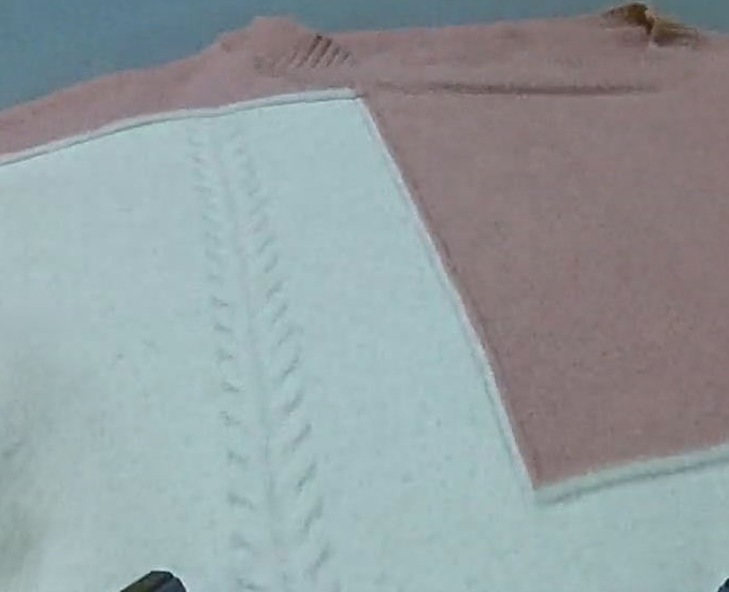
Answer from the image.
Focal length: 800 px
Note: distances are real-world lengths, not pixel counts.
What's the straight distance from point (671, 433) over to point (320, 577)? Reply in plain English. The actual distance between point (671, 433) and point (320, 577) is close to 8.3 centimeters.
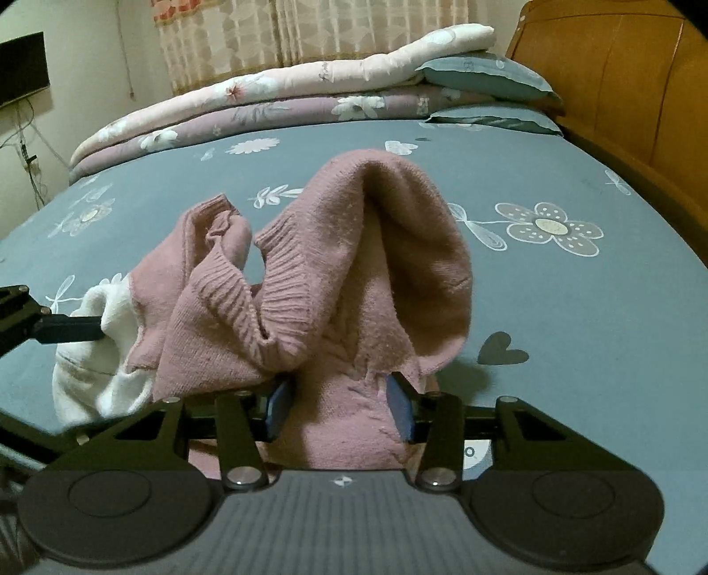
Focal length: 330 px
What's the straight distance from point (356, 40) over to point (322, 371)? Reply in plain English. The actual distance between point (356, 40) and point (322, 371) is close to 240.1 centimeters.
